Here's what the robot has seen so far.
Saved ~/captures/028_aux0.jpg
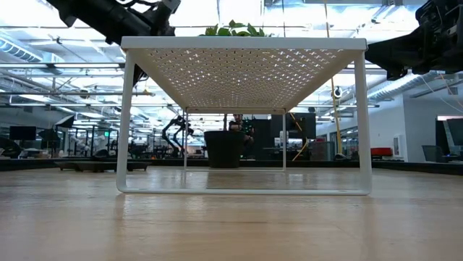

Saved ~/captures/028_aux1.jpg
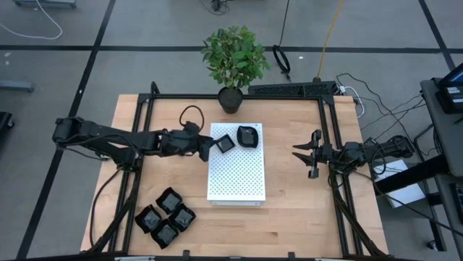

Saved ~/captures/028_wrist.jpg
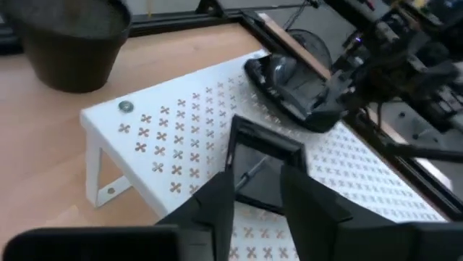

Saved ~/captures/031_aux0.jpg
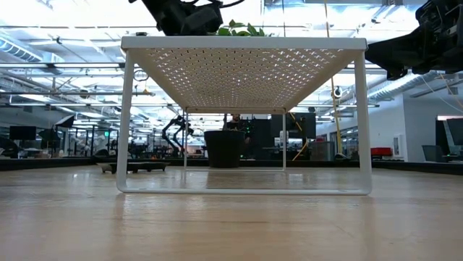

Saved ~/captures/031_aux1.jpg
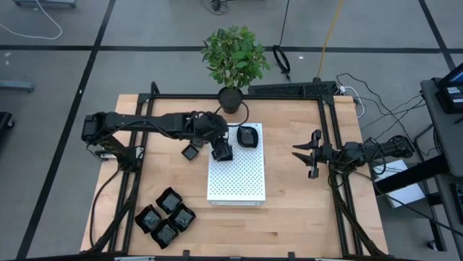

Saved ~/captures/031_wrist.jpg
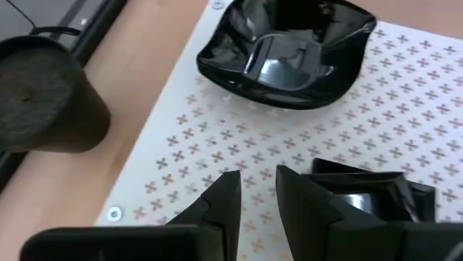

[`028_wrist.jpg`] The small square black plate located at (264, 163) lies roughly 0.050 m from the fingertips.
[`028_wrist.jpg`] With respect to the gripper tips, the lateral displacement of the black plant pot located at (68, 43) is 0.168 m left.
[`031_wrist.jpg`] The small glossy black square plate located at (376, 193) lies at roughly 0.128 m from the camera.
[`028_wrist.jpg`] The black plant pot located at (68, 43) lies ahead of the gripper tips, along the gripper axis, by 0.141 m.
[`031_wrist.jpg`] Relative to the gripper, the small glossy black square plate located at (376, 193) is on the right.
